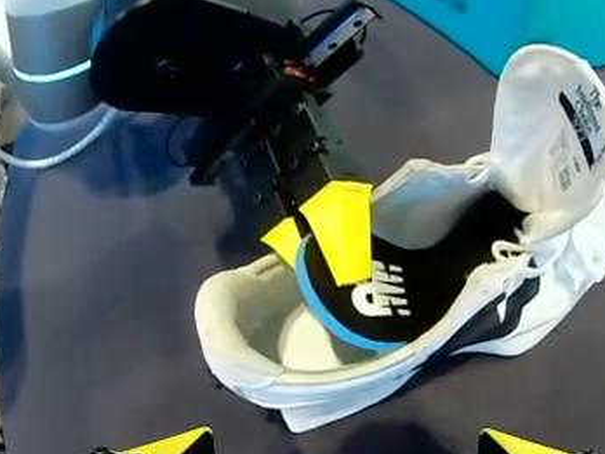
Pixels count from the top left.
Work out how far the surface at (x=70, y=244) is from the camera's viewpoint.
33.3 cm
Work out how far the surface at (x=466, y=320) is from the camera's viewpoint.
14.0 cm
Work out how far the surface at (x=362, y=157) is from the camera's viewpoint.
30.9 cm
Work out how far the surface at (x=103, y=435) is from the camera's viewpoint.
22.7 cm
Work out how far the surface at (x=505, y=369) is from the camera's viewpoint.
20.0 cm
